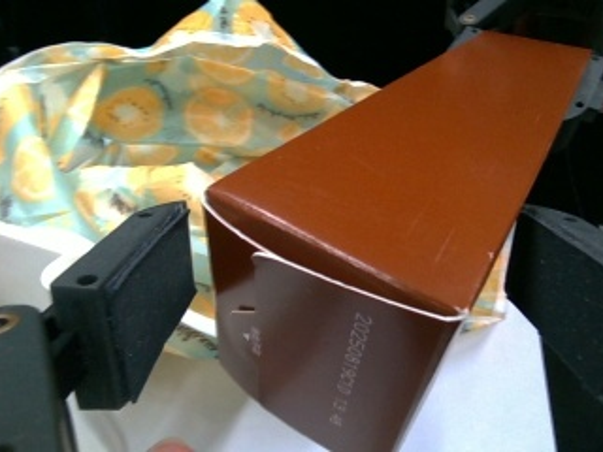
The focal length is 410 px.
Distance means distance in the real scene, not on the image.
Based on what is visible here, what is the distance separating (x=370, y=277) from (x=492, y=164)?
0.04m

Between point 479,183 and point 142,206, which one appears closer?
point 479,183

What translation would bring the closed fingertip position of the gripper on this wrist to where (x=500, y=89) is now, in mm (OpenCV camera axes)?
(55, -51, 31)

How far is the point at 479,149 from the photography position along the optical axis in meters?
0.10

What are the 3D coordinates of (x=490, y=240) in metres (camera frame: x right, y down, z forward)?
(0.033, 0.002, 0.070)

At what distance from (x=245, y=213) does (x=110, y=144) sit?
0.24 meters

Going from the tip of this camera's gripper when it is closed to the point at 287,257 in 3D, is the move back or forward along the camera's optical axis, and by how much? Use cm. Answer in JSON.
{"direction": "back", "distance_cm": 3.1}

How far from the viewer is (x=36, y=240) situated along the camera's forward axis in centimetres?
14.0

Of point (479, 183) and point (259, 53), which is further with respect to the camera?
point (259, 53)

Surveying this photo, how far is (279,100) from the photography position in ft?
1.05

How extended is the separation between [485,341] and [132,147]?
0.855 feet

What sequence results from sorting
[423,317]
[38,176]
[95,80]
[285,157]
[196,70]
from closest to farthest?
[423,317] < [285,157] < [38,176] < [95,80] < [196,70]

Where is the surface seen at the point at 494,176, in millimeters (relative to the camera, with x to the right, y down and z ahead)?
(42, -11, 87)

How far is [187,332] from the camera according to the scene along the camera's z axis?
0.15 metres

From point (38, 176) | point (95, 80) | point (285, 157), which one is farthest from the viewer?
point (95, 80)

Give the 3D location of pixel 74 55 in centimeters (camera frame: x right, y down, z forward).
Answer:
(-13.4, -10.1, 24.7)

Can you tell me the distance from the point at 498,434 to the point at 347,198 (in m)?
0.16

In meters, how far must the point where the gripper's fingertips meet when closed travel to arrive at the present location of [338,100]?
0.23

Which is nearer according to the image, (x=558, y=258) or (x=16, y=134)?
(x=558, y=258)

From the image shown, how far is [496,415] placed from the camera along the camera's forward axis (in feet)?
0.59

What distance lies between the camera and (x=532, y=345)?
20.9cm

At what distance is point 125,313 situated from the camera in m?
0.07

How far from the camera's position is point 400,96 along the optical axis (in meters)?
0.12

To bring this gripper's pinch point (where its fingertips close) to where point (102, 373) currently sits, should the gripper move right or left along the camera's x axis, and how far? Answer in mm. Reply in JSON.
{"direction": "left", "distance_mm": 50}

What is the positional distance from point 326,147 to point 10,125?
16.3 cm

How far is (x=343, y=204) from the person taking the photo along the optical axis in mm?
77

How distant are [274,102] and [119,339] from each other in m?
0.28
